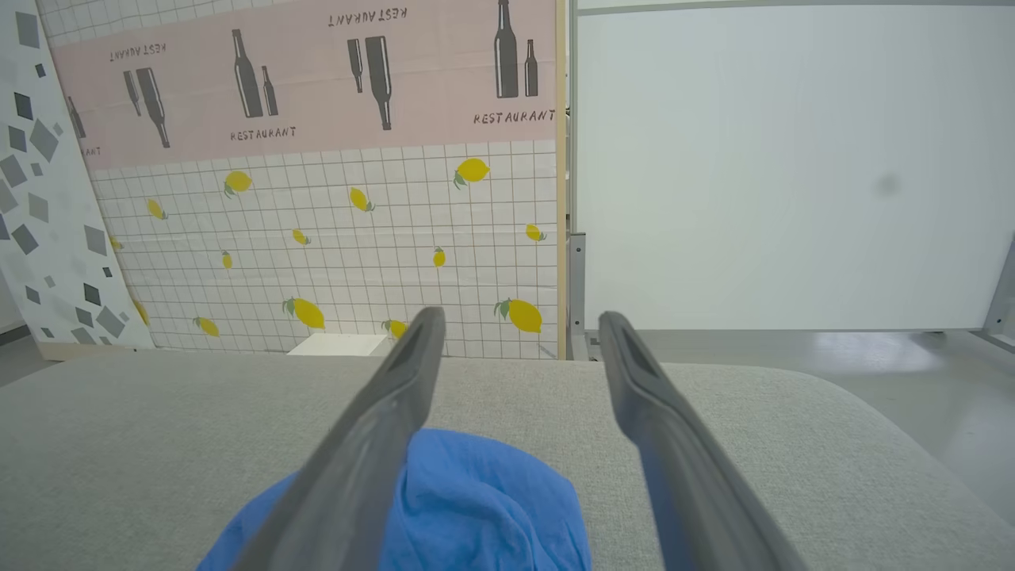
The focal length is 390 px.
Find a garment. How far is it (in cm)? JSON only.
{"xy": [484, 514], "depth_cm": 20.3}
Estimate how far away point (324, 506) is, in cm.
6.0
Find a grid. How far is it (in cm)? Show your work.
Position in the image: (365, 272)
Opposite edges: (323, 152), (329, 332)
Size in pixels = sqrt((329 - 323)**2 + (332 - 152)**2) = 180 px
Real size ~ 47.4 cm
Distance = focal length * real size / size in pixels = 390 * 47.4 / 180 = 102.7 cm
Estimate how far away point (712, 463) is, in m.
0.064
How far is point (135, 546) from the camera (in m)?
0.253
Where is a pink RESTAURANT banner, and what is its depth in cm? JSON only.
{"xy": [301, 76], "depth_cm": 86.8}
